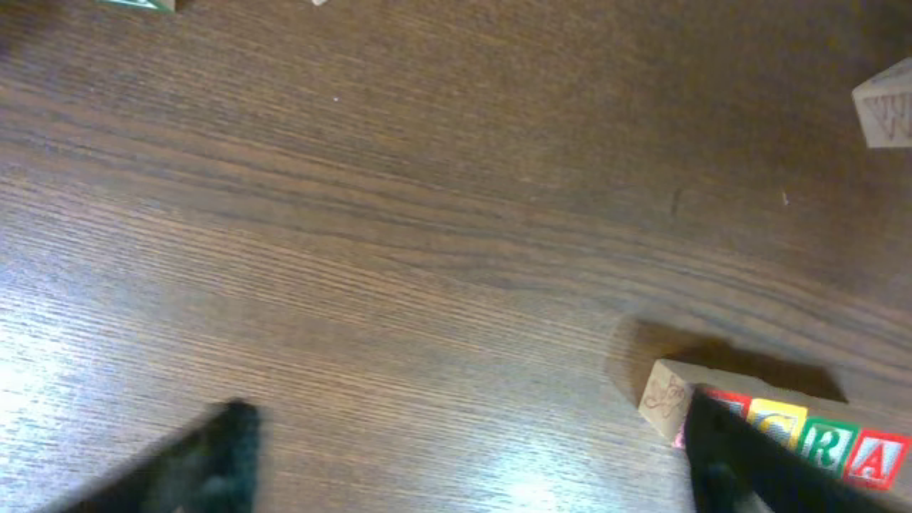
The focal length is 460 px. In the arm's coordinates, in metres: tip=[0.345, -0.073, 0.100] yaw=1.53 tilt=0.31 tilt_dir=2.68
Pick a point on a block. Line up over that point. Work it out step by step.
Block: at (881, 97)
Where the gripper would land: (421, 288)
Gap right in the picture ≈ 0.202 m
Gap up in the picture ≈ 0.086 m
Picture right, in the arm's axes = (cos(yaw), sin(yaw)) = (cos(1.53), sin(1.53)) = (0.041, 0.999)
Picture up, in the arm's axes = (-sin(yaw), cos(yaw)) = (-0.999, 0.041)
Move = gap right × picture right + gap up × picture up = 0.202 × (0.041, 0.999) + 0.086 × (-0.999, 0.041) = (-0.078, 0.205) m
Goal = tip + move = (0.345, -0.073) + (-0.078, 0.205) = (0.267, 0.132) m
Length of the move = √((-0.078)² + 0.205²) = 0.219 m
Lined up already (within 0.02 m)? 0.219 ≥ 0.02, so no
